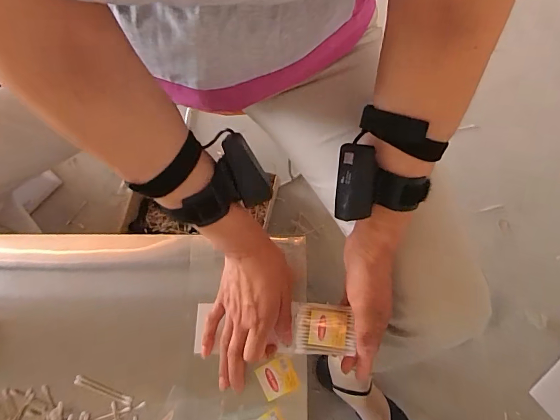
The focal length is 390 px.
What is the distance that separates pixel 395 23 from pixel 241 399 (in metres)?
0.42

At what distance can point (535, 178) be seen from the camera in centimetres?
116.9

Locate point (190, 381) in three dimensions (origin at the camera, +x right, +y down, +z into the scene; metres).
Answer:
(-0.106, 0.203, 0.458)

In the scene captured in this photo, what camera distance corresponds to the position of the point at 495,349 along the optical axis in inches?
36.34

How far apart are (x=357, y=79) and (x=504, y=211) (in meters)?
0.88

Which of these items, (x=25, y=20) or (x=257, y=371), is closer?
(x=25, y=20)

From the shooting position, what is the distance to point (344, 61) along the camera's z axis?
43.8 cm

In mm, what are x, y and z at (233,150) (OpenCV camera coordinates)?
(-45, -57, 373)

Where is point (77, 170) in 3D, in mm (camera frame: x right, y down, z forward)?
(-505, -99, 971)

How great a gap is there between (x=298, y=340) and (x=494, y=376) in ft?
2.27

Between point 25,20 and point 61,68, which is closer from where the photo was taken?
point 25,20

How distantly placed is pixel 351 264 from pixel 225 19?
0.870ft

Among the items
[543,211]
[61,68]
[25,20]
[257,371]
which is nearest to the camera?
[25,20]

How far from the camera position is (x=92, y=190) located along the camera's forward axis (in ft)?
3.15

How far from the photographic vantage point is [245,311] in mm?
422

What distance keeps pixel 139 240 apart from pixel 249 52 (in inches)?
11.09

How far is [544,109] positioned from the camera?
118.3cm

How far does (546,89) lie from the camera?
1.19 m

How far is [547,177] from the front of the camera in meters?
1.16

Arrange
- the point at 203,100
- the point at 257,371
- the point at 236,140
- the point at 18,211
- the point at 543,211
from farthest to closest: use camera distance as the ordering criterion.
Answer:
the point at 543,211, the point at 18,211, the point at 257,371, the point at 203,100, the point at 236,140

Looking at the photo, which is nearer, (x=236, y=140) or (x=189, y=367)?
(x=236, y=140)

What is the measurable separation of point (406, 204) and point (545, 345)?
0.75 meters

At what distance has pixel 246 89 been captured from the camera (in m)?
0.42
